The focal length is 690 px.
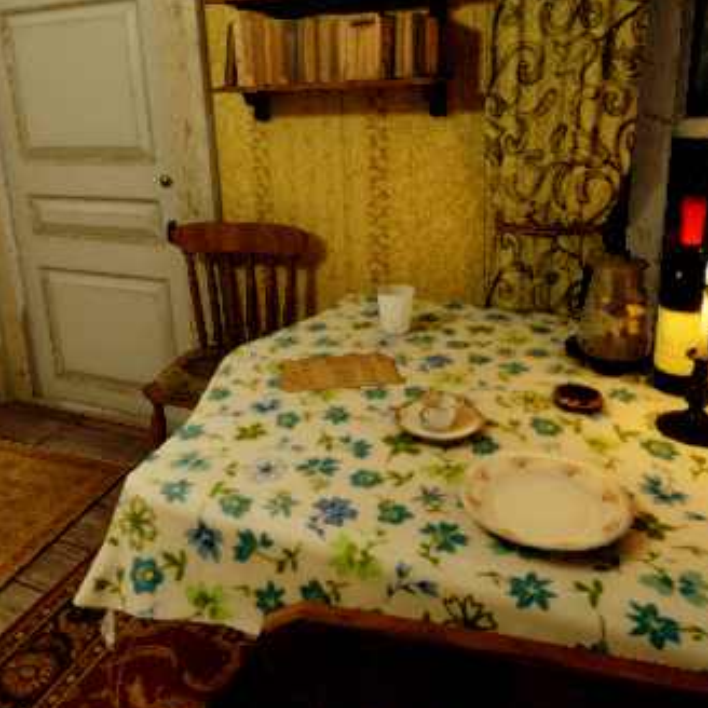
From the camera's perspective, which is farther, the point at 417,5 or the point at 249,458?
the point at 417,5

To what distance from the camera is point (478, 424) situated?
162 centimetres

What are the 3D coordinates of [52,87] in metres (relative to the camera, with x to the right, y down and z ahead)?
(-1.38, -1.22, 2.91)

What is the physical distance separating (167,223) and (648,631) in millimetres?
2412

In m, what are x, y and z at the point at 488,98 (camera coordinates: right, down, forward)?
(0.42, -0.81, 2.10)

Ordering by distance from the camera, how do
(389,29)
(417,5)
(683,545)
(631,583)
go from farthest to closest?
(417,5) → (389,29) → (683,545) → (631,583)

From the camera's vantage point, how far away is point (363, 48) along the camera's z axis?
2.08 meters

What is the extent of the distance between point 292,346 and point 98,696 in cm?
112

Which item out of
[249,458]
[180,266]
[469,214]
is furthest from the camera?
[180,266]

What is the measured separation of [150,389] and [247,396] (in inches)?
34.6

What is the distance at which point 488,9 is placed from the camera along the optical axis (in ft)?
6.96

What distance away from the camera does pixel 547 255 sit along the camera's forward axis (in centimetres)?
226

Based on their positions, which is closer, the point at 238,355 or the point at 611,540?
the point at 611,540

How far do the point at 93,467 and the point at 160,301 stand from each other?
0.80 m

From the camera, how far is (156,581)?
146 centimetres

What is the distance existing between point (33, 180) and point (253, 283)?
139 cm

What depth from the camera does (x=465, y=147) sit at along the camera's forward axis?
2327mm

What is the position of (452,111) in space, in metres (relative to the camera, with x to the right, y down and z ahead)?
(0.33, -0.83, 2.29)

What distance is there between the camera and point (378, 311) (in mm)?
2355

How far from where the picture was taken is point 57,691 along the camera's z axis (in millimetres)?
2072

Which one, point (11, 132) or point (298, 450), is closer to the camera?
point (298, 450)

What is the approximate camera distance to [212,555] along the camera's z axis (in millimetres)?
1424

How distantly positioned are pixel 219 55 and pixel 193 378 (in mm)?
1246
